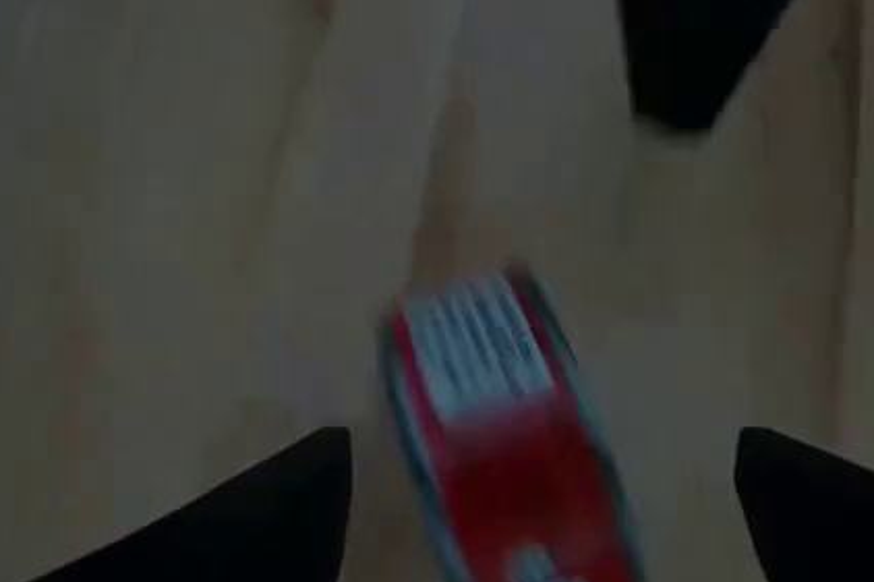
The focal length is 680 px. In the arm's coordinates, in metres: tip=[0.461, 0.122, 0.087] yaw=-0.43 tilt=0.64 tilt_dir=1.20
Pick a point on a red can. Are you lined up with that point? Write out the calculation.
Red can: at (527, 512)
Spot straight below the gripper: (544, 457)
Error right in the picture ≈ -0.003 m
Error up in the picture ≈ -0.009 m
Picture right, in the arm's axes = (cos(yaw), sin(yaw)) = (cos(-0.43), sin(-0.43)) = (0.909, -0.417)
Picture up, in the arm's axes = (-sin(yaw), cos(yaw)) = (0.417, 0.909)
Move = error right × picture right + error up × picture up = -0.003 × (0.909, -0.417) + (-0.009) × (0.417, 0.909) = (-0.006, -0.007) m
Target = tip + move = (0.461, 0.122) + (-0.006, -0.007) = (0.455, 0.115) m
Length of the move = √((-0.006)² + (-0.007)²) = 0.009 m
Lined up (within 0.02 m)? 0.009 < 0.02, so yes
